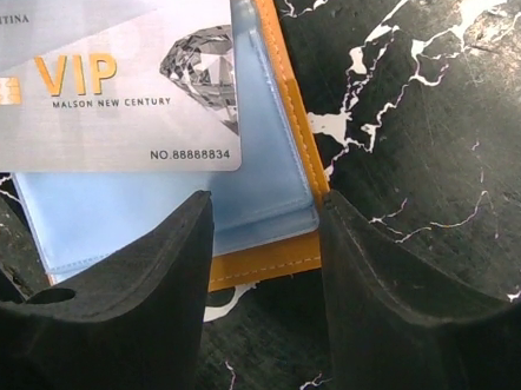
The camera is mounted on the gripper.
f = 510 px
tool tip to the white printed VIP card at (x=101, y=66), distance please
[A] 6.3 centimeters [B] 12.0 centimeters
A
